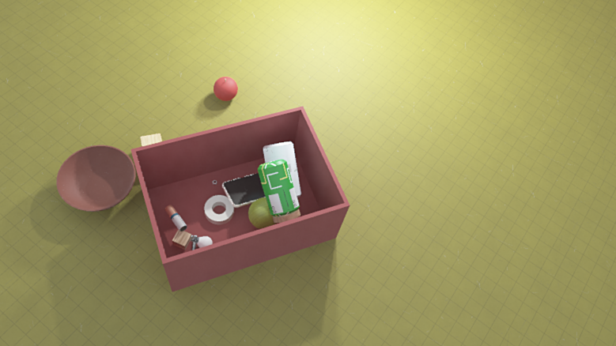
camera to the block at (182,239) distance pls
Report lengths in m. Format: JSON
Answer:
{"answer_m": 1.13}
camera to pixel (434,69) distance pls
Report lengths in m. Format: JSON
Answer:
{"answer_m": 1.52}
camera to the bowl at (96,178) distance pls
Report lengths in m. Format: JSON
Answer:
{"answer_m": 1.22}
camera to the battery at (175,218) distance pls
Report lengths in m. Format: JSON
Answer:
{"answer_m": 1.14}
